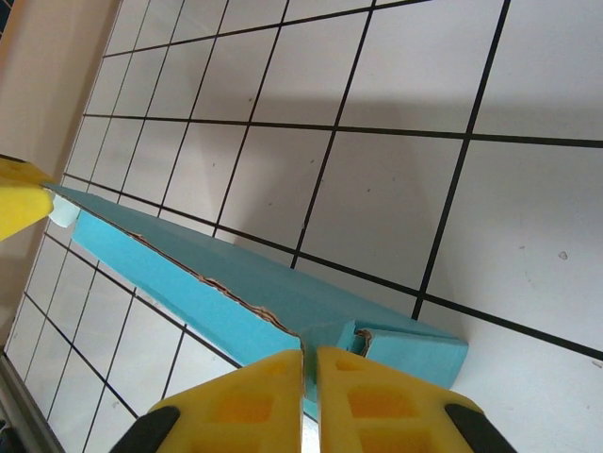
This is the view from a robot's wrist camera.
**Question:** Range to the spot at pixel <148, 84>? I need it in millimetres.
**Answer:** 488 mm.

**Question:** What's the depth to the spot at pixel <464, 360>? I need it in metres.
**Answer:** 0.201 m.

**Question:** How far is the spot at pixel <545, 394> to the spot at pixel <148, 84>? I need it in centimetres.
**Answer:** 52.2 cm.

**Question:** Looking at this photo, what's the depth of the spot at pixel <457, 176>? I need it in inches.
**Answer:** 8.8 in.

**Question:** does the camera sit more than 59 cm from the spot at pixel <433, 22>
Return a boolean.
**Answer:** False

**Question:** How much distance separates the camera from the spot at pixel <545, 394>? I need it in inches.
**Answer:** 7.0 in.

